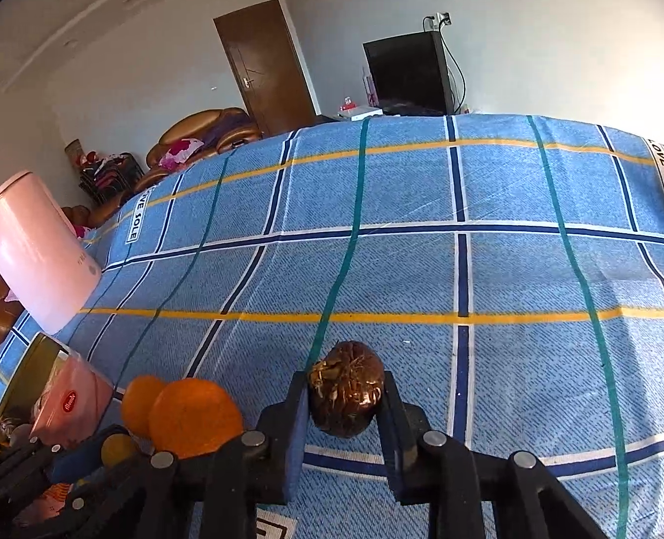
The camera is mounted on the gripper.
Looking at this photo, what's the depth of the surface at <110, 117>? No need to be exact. Approx. 2912 millimeters.
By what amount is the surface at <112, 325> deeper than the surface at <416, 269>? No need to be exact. Approx. 56 millimeters.
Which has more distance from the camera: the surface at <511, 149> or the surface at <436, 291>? The surface at <511, 149>.
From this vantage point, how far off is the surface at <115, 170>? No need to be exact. Approx. 2933 millimeters.
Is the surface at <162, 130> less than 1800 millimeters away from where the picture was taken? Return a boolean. False
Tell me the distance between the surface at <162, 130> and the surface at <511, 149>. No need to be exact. Approx. 4349 millimeters.
